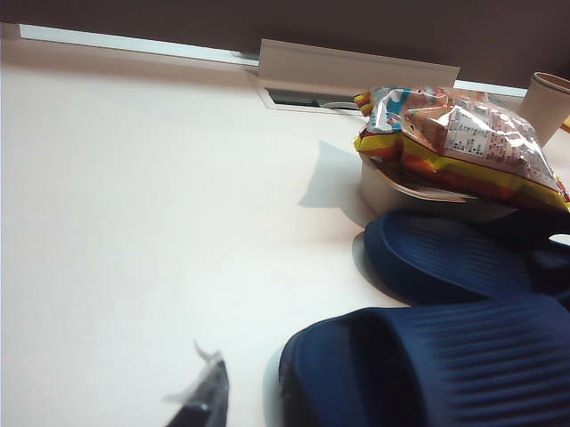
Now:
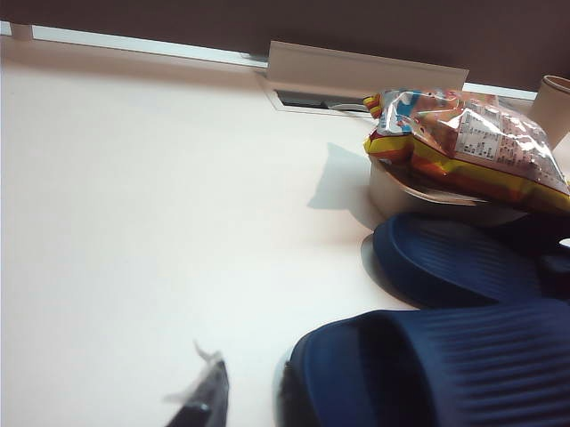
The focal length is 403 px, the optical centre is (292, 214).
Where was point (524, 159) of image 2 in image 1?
[513, 156]
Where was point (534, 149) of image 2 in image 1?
[523, 146]
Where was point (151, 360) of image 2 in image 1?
[141, 361]
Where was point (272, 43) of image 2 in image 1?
[263, 41]
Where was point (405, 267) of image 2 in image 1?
[396, 264]
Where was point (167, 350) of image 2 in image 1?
[158, 350]
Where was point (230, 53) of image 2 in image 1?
[221, 52]
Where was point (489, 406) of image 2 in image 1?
[478, 402]
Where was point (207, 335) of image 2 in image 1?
[198, 336]
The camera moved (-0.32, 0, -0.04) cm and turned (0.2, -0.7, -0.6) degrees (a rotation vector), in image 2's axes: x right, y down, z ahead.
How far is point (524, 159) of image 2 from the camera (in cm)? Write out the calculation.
Match in image 1: (513, 156)
Lens distortion: small
Corrected for the turn = (513, 156) rotated by (-0.2, 0.7, 0.6) degrees = (520, 159)
Parallax in x = 520 - 524 = -4 px, too small to triangulate
Estimated depth: about 31.4 cm
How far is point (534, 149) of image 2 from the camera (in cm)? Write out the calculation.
Match in image 1: (523, 146)
Lens distortion: small
Corrected for the turn = (523, 146) rotated by (-0.2, 0.7, 0.6) degrees = (530, 149)
Parallax in x = 530 - 534 = -4 px, too small to triangulate
Estimated depth: about 32.1 cm
